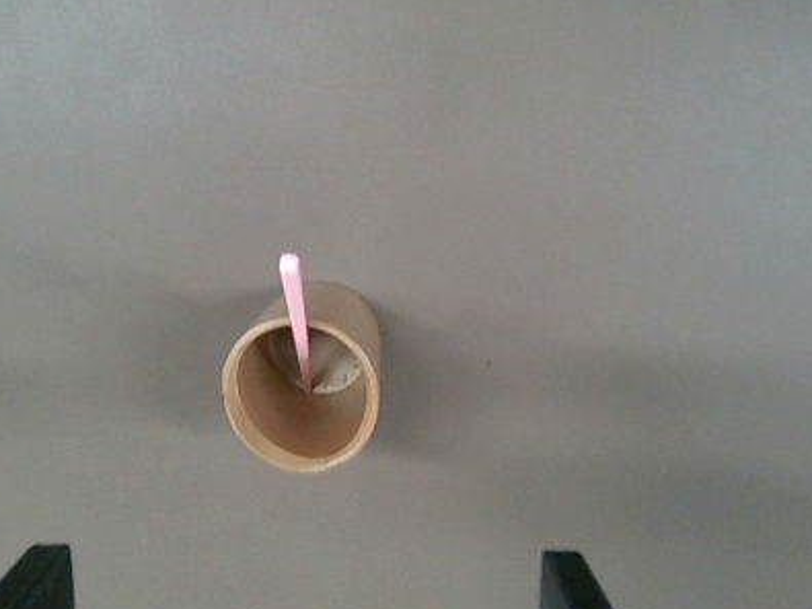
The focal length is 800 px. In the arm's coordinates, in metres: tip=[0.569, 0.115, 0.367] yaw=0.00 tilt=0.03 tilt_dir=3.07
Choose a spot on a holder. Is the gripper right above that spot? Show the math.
Holder: at (303, 393)
Where the gripper would land: (358, 336)
Gap right in the picture ≈ -0.040 m
Gap up in the picture ≈ -0.054 m
Picture right, in the arm's axes = (cos(yaw), sin(yaw)) = (cos(0.00), sin(0.00)) = (1.000, 0.000)
Picture up, in the arm's axes = (-sin(yaw), cos(yaw)) = (0.000, 1.000)
Move = gap right × picture right + gap up × picture up = -0.040 × (1.000, 0.000) + (-0.054) × (0.000, 1.000) = (-0.040, -0.054) m
New position = tip + move = (0.569, 0.115) + (-0.040, -0.054) = (0.529, 0.061) m
Distance to move = √((-0.040)² + (-0.054)²) = 0.067 m
Lined up (within 0.02 m)? 0.067 ≥ 0.02, so no
